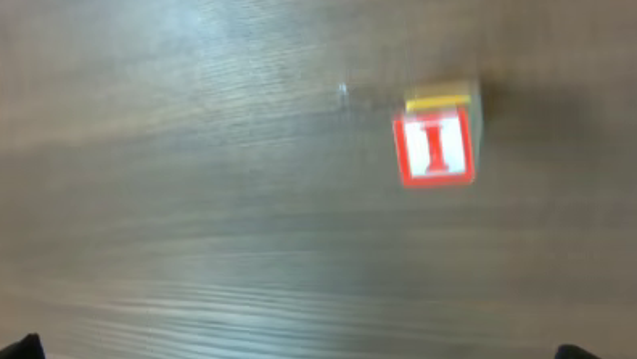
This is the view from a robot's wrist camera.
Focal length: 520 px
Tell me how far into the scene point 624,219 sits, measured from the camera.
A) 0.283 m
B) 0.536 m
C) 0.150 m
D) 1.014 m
A) 0.283 m
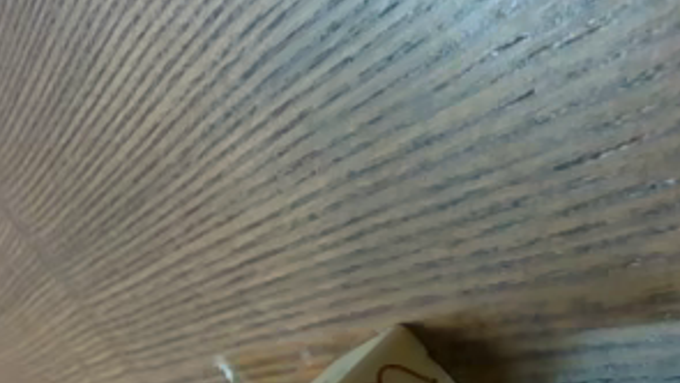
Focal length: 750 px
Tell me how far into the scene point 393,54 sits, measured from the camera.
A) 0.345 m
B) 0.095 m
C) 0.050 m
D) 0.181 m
B) 0.095 m
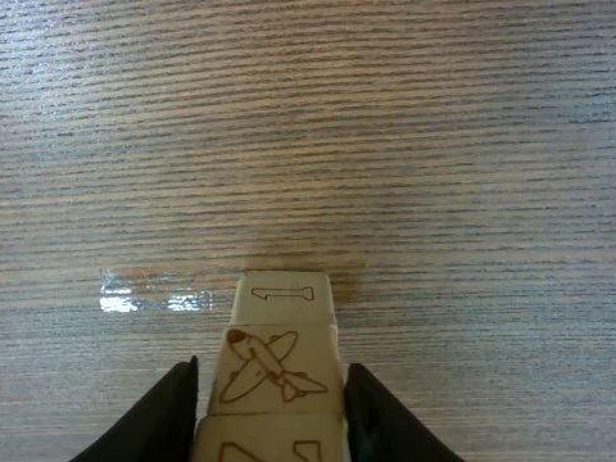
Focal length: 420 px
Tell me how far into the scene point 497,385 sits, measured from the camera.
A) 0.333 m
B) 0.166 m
B) 0.166 m
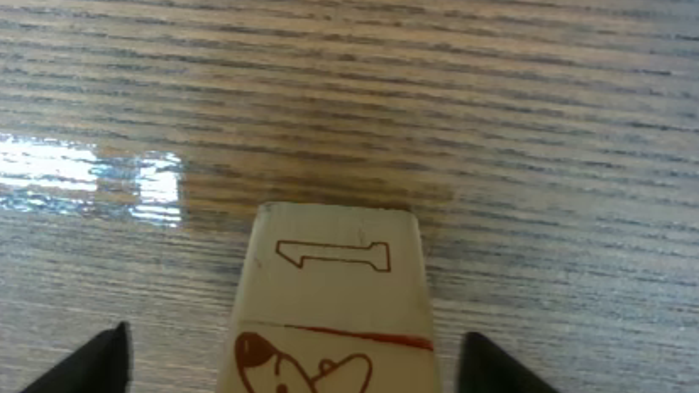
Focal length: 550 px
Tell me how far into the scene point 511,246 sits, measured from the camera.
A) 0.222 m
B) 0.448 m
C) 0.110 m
C) 0.110 m
